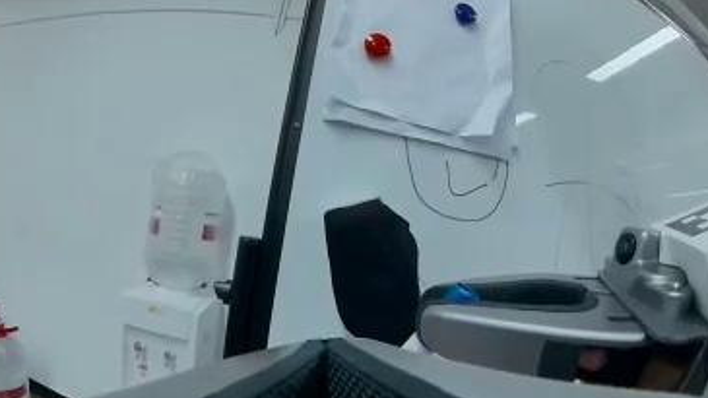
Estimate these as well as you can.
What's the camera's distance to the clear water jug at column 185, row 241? 977 mm
